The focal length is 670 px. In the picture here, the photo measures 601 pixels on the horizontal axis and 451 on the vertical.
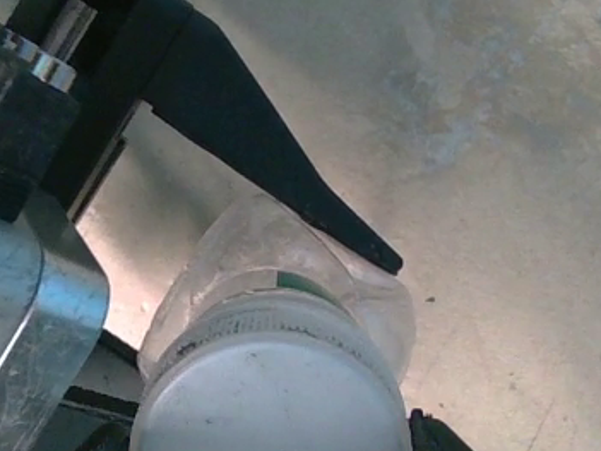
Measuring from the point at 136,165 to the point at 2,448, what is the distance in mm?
183

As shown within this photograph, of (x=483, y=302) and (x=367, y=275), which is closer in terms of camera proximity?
(x=367, y=275)

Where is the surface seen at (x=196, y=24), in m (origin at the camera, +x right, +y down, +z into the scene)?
(-0.020, -0.038, 0.127)

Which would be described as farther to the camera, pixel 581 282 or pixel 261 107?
pixel 581 282

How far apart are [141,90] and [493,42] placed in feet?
0.55

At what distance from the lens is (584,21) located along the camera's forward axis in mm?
254

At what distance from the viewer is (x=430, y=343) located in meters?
0.26

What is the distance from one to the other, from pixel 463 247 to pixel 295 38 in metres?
0.10

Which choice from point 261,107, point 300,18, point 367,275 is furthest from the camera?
point 300,18

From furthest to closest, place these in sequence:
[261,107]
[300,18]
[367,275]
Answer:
[300,18] > [367,275] > [261,107]

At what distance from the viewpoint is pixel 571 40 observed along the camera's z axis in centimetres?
25.4

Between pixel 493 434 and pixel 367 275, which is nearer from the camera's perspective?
pixel 367 275

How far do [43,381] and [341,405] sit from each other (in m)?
0.04

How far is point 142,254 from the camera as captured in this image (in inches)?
9.89

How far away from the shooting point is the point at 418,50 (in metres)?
0.25

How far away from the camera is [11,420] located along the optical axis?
0.07m

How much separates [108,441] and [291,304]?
0.03 meters

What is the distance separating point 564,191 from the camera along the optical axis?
0.26 m

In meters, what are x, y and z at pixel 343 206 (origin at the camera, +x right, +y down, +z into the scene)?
(0.010, -0.004, 0.154)

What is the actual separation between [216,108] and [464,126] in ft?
0.47

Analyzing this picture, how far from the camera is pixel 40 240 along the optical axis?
0.07m

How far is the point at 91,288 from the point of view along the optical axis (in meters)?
0.08

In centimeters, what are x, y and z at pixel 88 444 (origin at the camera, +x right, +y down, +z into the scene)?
(-2.6, 2.7, 8.1)
